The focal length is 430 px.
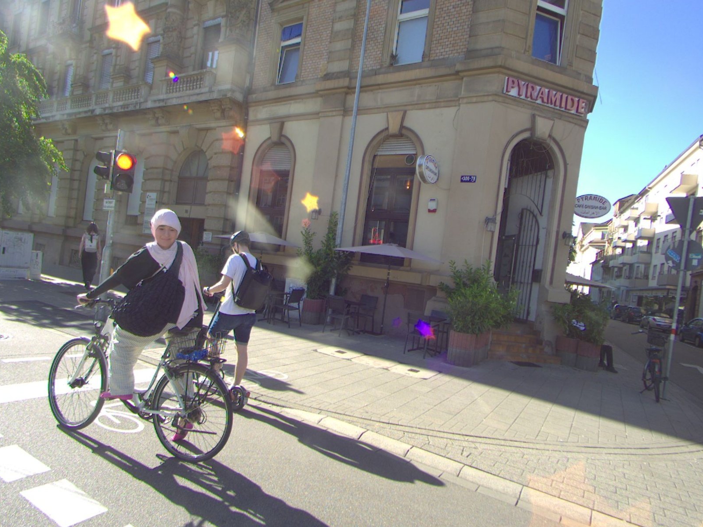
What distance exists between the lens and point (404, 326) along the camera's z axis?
1064cm

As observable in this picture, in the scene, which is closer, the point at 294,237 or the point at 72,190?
the point at 294,237

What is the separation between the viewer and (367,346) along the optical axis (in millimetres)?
8995

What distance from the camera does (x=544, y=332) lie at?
33.6ft

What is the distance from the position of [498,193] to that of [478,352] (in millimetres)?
3594

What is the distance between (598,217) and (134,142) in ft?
53.3

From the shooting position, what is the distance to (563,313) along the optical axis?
10.1 meters

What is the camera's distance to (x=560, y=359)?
9.92m

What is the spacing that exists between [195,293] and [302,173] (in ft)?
32.0

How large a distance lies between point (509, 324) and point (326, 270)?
15.5 ft

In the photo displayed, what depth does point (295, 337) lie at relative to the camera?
9039 millimetres

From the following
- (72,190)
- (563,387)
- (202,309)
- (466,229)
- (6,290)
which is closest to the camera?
(202,309)

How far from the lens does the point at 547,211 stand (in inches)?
420

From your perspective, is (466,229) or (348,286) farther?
(348,286)

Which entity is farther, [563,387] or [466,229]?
[466,229]

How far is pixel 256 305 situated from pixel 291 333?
4846mm

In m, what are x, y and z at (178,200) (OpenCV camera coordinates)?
(-6.41, -2.25, 16.08)

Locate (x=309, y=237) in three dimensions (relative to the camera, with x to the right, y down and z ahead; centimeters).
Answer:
(-113, -67, 1173)

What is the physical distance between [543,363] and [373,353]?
4135 millimetres

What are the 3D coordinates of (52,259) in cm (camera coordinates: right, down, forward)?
(-1350, -19, 1956)

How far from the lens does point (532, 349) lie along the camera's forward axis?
32.9ft

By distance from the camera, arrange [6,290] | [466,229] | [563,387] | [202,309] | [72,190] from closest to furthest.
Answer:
1. [202,309]
2. [563,387]
3. [466,229]
4. [6,290]
5. [72,190]

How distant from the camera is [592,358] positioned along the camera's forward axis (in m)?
9.65
